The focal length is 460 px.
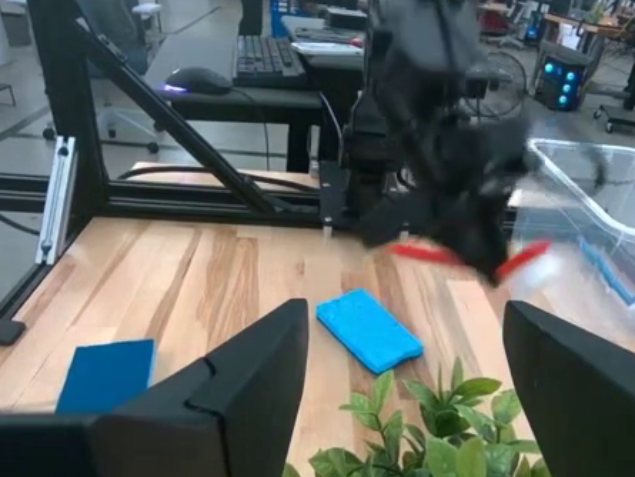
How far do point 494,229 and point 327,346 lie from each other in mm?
201

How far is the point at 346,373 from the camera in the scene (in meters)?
0.44

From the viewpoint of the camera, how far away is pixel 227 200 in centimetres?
68.0

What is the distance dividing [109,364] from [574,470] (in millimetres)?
420

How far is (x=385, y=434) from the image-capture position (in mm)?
263

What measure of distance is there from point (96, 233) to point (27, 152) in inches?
104.04

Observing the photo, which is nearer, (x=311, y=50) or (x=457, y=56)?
(x=457, y=56)

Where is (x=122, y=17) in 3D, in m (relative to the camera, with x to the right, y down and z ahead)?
(-1.109, -1.262, 2.753)

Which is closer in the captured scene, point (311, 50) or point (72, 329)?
point (72, 329)

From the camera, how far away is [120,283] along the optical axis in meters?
0.54

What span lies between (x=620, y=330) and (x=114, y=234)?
0.62 meters

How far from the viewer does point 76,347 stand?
453 millimetres

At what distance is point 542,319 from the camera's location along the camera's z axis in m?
0.09

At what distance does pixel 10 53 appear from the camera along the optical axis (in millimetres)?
4039

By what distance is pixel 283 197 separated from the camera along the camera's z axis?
694 millimetres

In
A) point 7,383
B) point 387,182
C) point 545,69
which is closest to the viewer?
point 7,383

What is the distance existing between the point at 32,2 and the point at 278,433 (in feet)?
1.92

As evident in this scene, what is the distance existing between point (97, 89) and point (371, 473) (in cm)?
58.5

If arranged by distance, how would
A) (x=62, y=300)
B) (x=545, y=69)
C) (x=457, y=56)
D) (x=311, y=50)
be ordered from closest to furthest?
(x=457, y=56)
(x=62, y=300)
(x=311, y=50)
(x=545, y=69)

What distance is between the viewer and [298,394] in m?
0.10

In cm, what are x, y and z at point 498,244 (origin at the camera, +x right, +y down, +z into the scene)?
(15.7, 0.6, 38.8)

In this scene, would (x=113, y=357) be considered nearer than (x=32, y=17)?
Yes

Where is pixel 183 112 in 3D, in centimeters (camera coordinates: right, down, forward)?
(-26.3, -25.1, 94.6)
